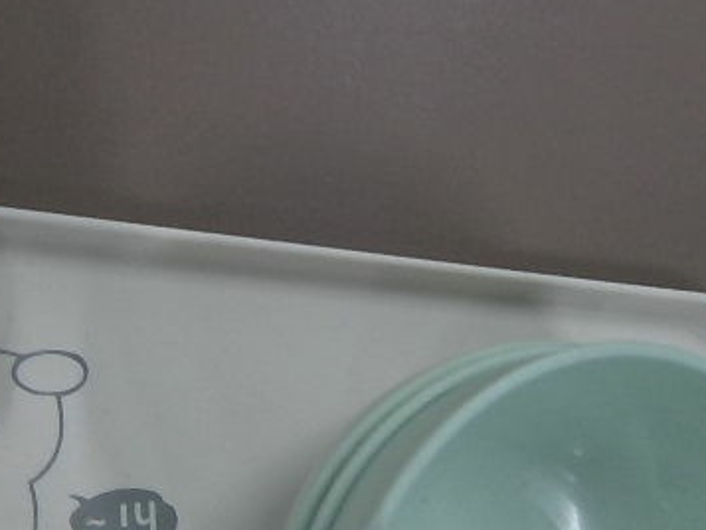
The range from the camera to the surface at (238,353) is 259 mm.
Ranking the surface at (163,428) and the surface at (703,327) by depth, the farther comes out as the surface at (703,327).
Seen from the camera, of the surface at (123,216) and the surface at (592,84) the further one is the surface at (592,84).
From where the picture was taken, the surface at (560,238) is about 292 mm away.
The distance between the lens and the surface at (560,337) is 290 mm.
